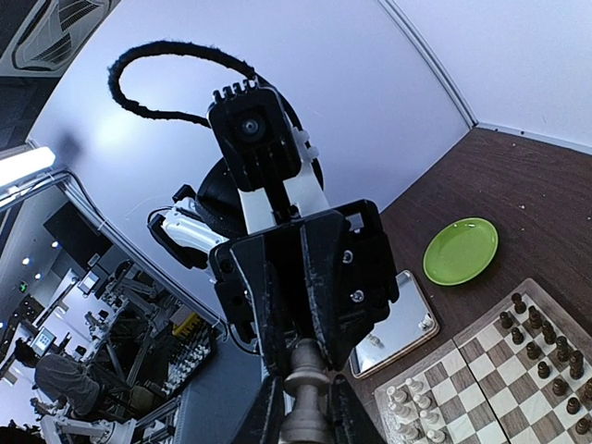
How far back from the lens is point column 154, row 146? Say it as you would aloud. Seventy-six centimetres.
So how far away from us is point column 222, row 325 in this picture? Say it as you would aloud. Ninety-seven centimetres.
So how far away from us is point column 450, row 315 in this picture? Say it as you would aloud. Forty-five centimetres.
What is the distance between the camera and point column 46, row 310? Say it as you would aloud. Two hundred eighty-four centimetres.
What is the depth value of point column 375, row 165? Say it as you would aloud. Eighty-five centimetres.
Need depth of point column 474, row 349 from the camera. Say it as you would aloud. Thirty-five centimetres.
